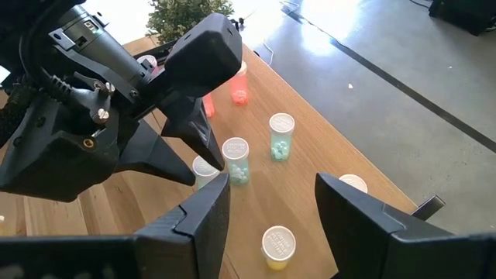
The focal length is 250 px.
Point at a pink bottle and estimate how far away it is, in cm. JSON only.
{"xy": [240, 96], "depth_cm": 35.6}
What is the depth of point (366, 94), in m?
1.703
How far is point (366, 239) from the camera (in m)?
0.069
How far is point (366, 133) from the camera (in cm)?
150.9
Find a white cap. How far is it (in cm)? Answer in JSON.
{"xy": [353, 177], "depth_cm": 22.6}
